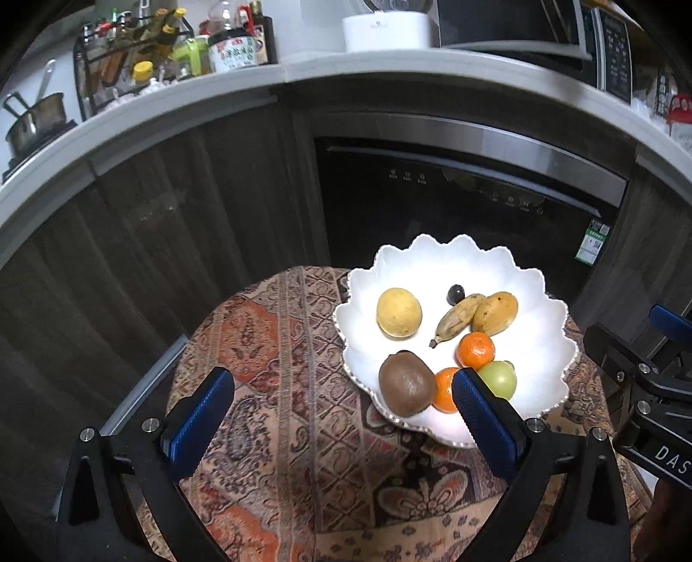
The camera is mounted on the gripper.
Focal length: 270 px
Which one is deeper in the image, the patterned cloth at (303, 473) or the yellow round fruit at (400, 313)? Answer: yellow round fruit
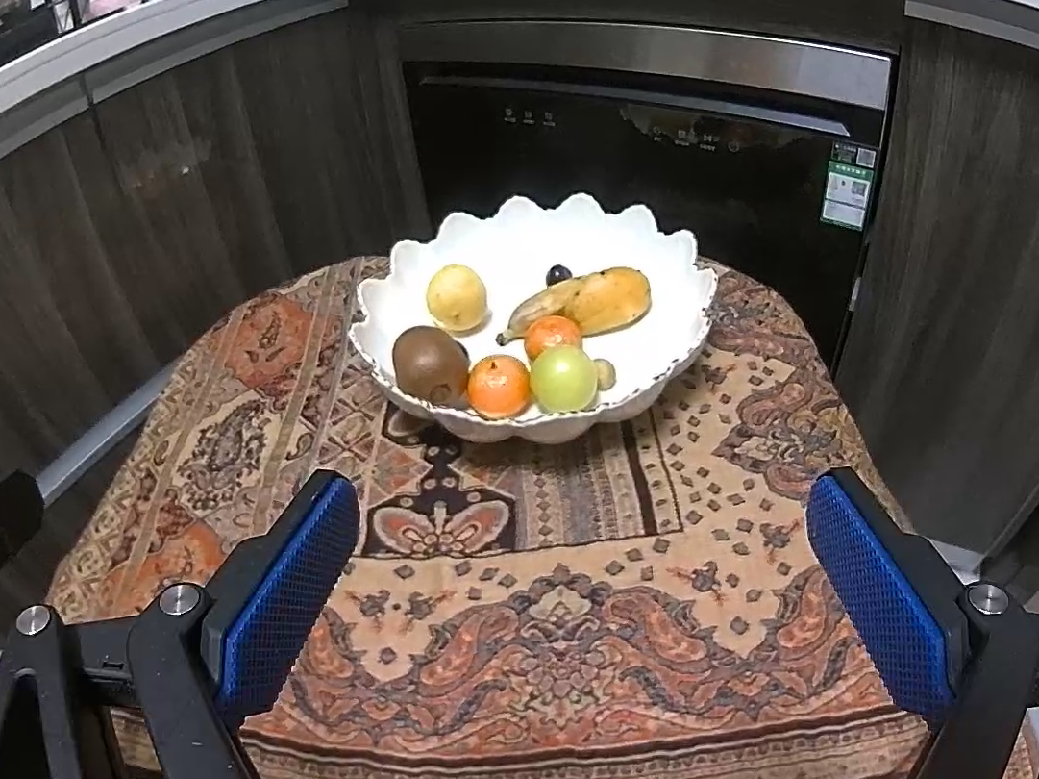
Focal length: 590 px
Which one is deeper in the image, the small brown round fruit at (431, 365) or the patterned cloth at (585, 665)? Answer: small brown round fruit
